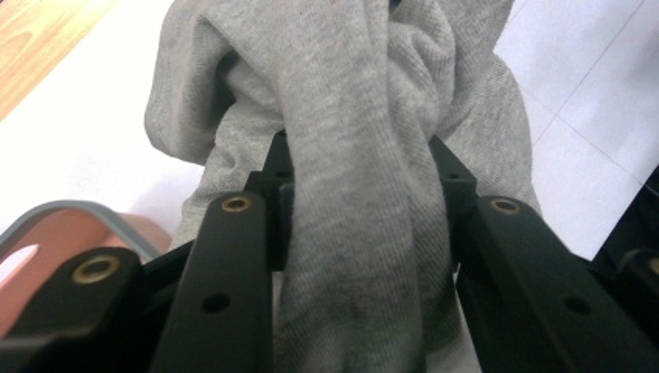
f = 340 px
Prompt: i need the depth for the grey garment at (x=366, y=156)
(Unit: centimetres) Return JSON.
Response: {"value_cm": 7.0}

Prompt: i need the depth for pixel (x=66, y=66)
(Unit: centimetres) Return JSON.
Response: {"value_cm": 30.6}

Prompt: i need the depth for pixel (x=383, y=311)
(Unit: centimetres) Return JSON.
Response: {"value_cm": 6.7}

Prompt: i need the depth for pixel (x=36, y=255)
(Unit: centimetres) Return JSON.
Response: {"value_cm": 26.5}

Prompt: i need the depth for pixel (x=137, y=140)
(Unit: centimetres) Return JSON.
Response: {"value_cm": 30.5}

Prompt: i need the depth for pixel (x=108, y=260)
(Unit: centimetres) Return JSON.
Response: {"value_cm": 6.2}

